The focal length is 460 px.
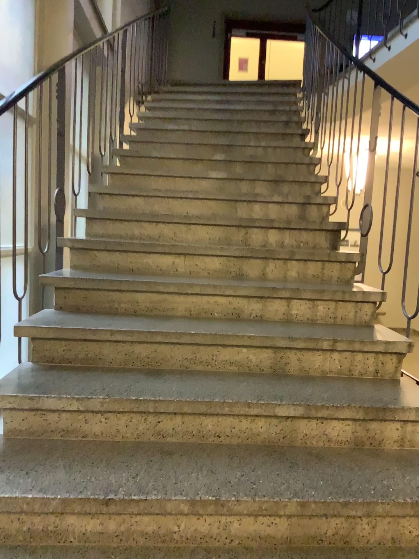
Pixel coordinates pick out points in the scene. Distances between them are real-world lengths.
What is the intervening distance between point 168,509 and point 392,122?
1.96 metres

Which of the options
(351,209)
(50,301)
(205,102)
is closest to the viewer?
(50,301)

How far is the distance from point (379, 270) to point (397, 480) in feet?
3.68

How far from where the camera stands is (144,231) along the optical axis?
2.69 metres

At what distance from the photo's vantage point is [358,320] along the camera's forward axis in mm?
2158

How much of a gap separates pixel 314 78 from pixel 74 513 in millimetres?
3754

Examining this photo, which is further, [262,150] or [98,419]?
[262,150]

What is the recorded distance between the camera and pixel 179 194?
3.03 metres

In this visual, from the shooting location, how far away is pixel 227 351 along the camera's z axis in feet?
6.26

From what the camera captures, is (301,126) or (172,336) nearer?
(172,336)

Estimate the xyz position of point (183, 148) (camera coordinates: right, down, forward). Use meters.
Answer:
(-0.21, -1.01, 3.76)

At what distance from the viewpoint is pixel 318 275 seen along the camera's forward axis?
93.9 inches

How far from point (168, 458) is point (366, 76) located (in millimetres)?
2314

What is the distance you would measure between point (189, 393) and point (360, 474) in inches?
23.8

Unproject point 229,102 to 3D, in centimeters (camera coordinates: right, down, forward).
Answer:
(21, -178, 484)

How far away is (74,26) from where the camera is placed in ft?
10.4

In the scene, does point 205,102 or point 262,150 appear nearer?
point 262,150

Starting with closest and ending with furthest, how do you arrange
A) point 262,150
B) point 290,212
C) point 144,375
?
point 144,375
point 290,212
point 262,150

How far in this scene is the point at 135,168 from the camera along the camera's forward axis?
3.39 metres

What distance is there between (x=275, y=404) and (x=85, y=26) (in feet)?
9.51

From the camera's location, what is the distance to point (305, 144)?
3961 millimetres

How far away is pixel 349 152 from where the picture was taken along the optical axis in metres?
2.84

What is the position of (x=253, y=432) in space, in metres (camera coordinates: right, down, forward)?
(0.15, 0.55, 1.61)
